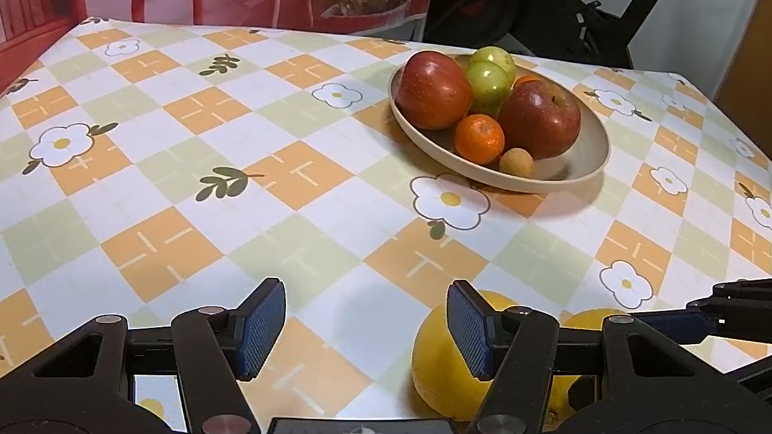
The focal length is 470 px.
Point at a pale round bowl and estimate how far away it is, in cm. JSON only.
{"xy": [586, 158], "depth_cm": 36.6}
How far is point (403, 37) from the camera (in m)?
1.389
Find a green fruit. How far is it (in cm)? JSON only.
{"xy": [492, 54], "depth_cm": 41.1}
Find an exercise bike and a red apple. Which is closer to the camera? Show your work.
Exercise bike: pixel (482, 0), depth ~ 135.1 cm
Red apple: pixel (433, 96), depth ~ 33.1 cm
Depths: 33.1 < 135.1
Closer: red apple
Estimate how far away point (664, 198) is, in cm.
35.1
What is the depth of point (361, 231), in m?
0.286
